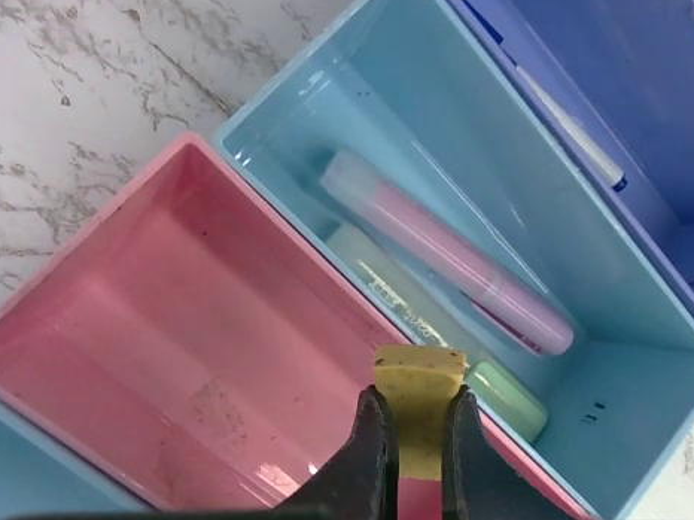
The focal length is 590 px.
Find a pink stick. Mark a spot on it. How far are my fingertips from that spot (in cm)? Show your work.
Where the fingertips would meet: pixel (424, 406), depth ≈ 14.9 cm
Pink stick: pixel (453, 248), depth ≈ 21.7 cm
Forward = object depth − fingertip depth = 21.7 − 14.9 = 6.8 cm
Right of the fingertips ≈ 1.0 cm
Down from the fingertips ≈ -5.0 cm
Distance = √(forward² + right² + down²) = √(6.8² + 1.0² + (-5.0)²) = 8.5 cm
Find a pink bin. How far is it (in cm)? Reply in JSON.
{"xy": [139, 331], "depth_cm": 19.9}
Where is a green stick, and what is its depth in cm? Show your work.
Position in the image: (507, 401)
Opposite edges: (334, 232), (541, 433)
Apparent size = √((541 − 334)² + (433 − 232)²) = 289 px
Physical size ≈ 11.6 cm
Distance from the camera = focal length × physical size ÷ apparent size = 590 × 11.6 ÷ 289 = 23.7 cm
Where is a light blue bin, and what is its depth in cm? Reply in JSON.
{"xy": [511, 166], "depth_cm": 19.6}
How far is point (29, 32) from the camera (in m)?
0.184
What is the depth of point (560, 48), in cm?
24.1
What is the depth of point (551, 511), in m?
0.078
